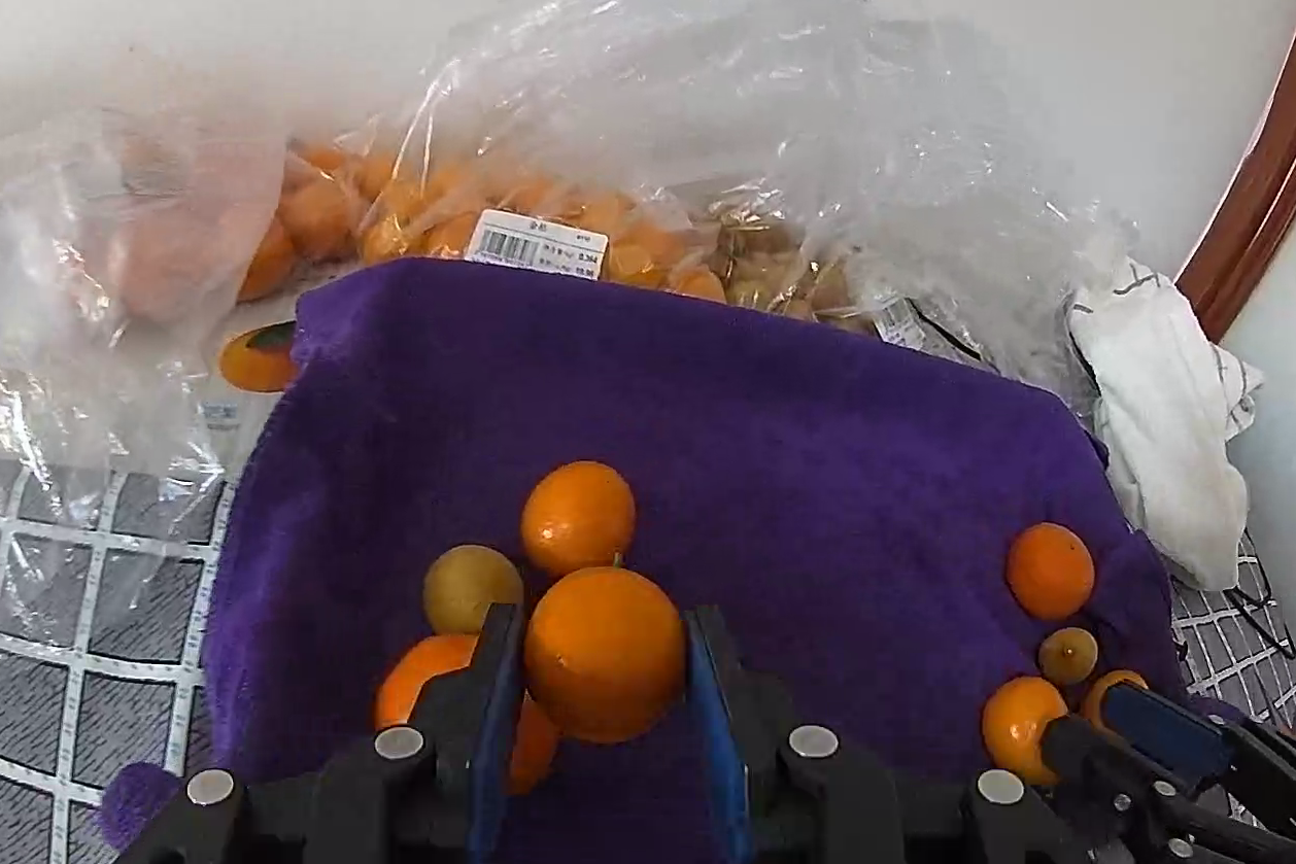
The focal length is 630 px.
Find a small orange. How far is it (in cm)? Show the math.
Position in the image: (581, 511)
Opposite edges: (521, 529), (635, 504)
Span in the image = sqrt((635 - 521)^2 + (529 - 504)^2) = 117 px
Actual span: about 3.3 cm
Depth = focal length * actual span / span in the image = 630 * 3.3 / 117 = 17.8 cm
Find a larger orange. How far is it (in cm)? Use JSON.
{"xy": [604, 636], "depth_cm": 10.7}
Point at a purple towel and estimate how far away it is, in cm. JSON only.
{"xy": [832, 487], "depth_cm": 23.4}
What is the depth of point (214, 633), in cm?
12.2
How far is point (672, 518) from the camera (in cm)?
20.8
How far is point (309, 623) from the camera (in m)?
0.14
